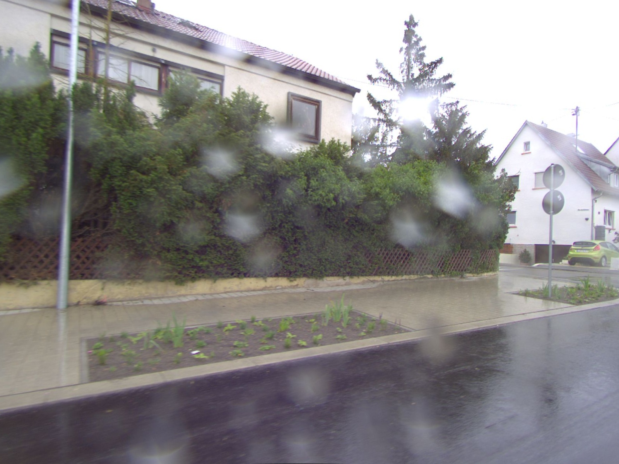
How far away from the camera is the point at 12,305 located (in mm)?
6621

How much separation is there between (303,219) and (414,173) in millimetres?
4522

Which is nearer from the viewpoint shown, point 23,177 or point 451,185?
point 23,177

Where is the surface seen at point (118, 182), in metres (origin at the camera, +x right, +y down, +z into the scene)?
(-3.44, -0.85, 6.79)

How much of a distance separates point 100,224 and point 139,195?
1.77 metres

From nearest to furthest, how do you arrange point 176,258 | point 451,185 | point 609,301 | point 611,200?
point 176,258 → point 609,301 → point 451,185 → point 611,200

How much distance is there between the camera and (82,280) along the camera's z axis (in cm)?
720

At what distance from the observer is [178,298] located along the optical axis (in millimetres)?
7884

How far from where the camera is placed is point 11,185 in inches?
239

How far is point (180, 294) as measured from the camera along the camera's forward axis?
8.06 metres

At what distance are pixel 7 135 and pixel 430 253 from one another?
10.9 m

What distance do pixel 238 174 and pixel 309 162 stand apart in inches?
78.6

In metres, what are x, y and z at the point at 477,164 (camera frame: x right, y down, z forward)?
(5.00, -1.92, 11.48)

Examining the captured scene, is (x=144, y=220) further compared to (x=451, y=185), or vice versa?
(x=451, y=185)

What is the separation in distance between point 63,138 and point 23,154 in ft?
2.99

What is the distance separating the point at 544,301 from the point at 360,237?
4794 mm

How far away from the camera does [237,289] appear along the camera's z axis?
8.81m

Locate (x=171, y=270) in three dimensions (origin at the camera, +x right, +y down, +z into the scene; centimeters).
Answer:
(-290, 77, 790)

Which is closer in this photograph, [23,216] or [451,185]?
[23,216]

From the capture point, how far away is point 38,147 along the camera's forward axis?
621 centimetres

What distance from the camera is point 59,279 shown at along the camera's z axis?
6793mm

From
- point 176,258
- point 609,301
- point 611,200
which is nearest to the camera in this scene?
point 176,258

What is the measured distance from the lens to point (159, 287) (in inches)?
313
